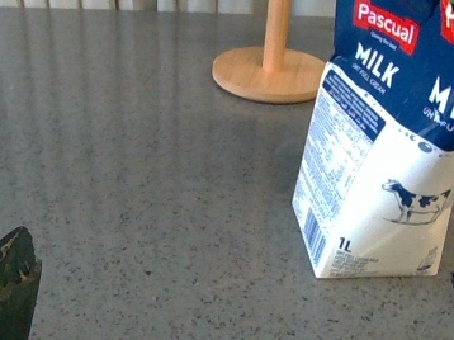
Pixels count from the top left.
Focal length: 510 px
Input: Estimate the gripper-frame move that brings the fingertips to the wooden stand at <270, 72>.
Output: 2.9 inches to the right; 5.7 inches down; 16.2 inches forward
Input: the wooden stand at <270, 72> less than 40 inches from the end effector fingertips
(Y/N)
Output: Y
